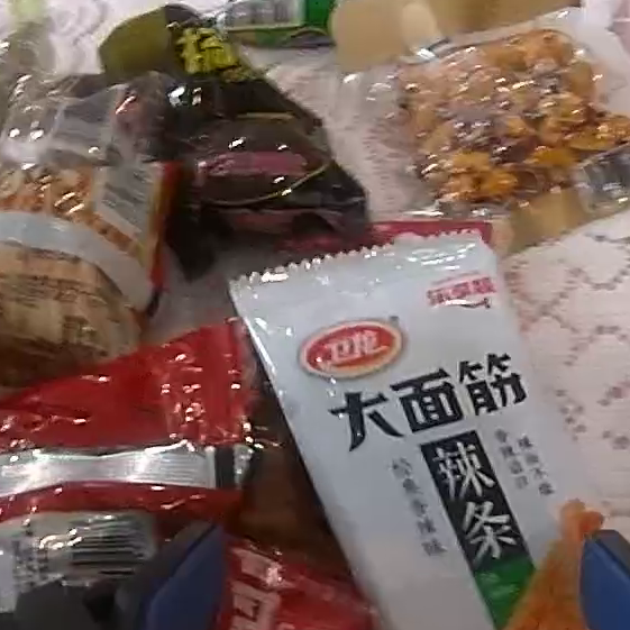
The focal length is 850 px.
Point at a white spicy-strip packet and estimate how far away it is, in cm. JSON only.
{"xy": [422, 444], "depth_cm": 17.0}
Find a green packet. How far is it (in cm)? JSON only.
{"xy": [299, 10], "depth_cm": 29.0}
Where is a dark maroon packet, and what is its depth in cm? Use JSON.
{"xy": [254, 162], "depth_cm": 23.4}
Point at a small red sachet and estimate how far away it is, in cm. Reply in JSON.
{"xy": [288, 629], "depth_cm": 15.9}
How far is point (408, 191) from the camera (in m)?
0.26
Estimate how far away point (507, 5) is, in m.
0.27
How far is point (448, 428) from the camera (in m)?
0.17
